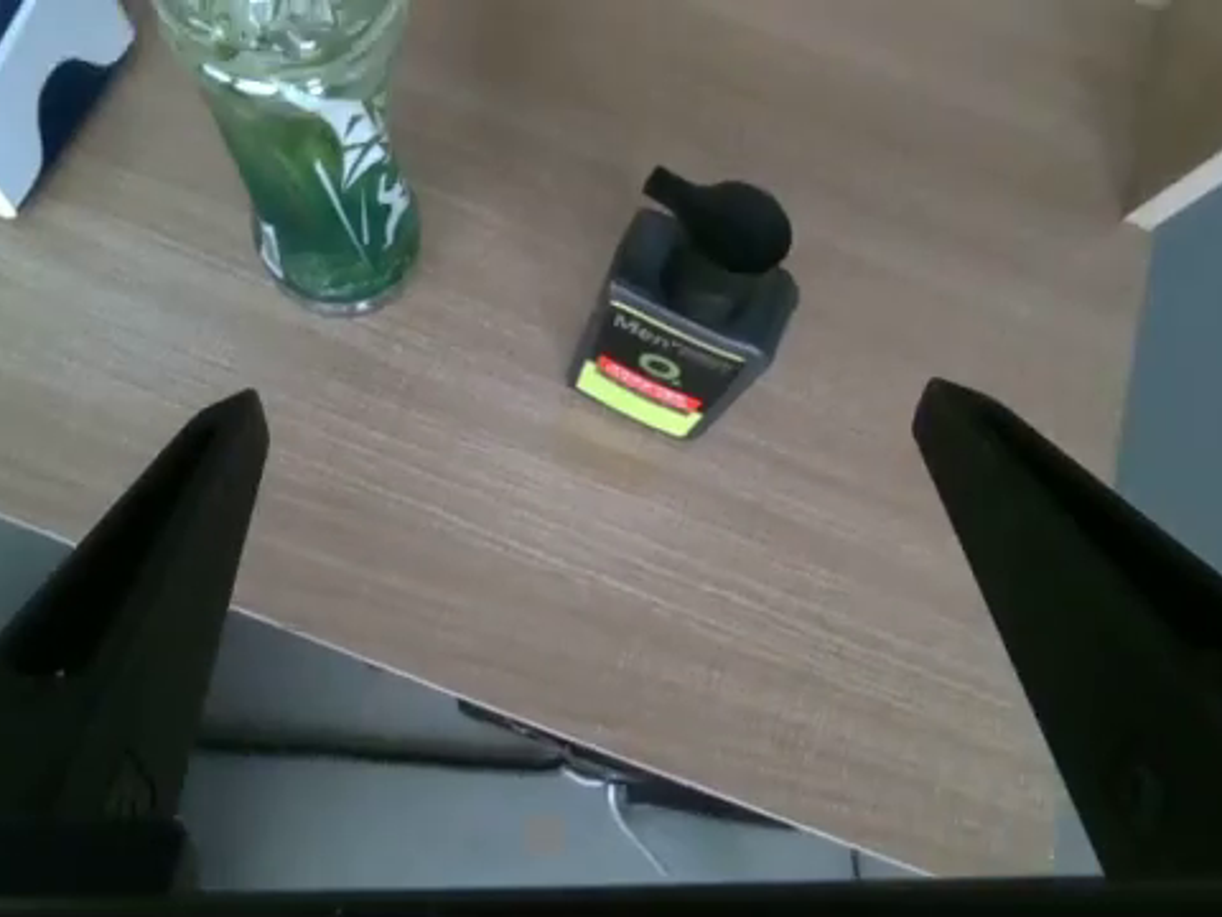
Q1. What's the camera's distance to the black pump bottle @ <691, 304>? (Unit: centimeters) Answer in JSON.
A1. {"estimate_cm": 29.8}

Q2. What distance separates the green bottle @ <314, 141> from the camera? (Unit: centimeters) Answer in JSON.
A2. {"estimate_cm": 26.5}

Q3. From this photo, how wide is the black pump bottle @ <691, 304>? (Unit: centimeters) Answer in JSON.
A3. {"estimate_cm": 6.9}

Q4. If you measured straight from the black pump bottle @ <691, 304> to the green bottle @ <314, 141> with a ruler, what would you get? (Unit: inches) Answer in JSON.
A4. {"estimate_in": 5.5}

